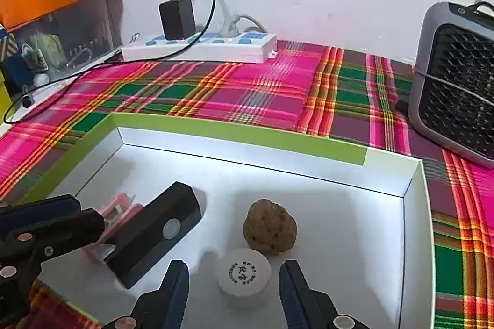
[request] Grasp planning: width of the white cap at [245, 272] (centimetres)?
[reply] Roughly 2.5 centimetres.
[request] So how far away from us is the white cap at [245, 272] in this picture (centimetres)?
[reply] I'd say 13.4 centimetres.
